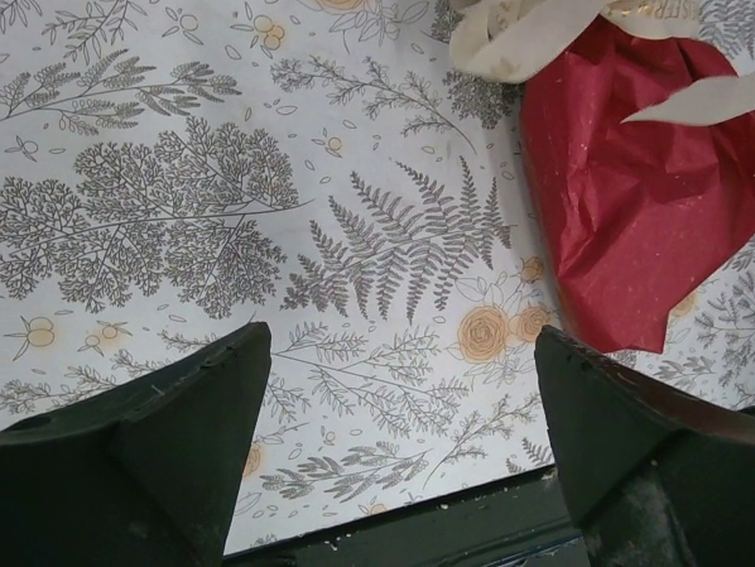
Looking at the image, how far left or right of the fingertips is the red paper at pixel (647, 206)?
A) left: 0.136 m
B) right: 0.136 m
B)
How far is the red paper beyond where the jaws currently end, along the gripper axis?
A) 0.292 m
B) 0.449 m
C) 0.190 m
D) 0.123 m
D)
How far from the tips of my gripper is the cream ribbon?
A) 0.110 m
B) 0.217 m
C) 0.154 m
C)
